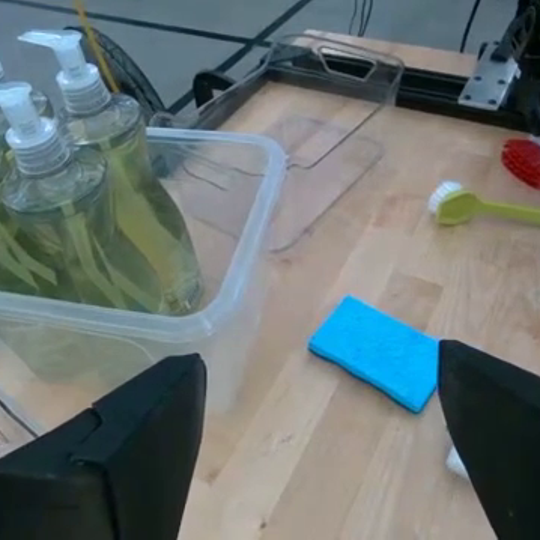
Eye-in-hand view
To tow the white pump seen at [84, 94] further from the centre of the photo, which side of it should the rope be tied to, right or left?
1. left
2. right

1

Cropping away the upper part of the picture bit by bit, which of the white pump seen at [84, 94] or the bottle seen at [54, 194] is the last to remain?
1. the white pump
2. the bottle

2

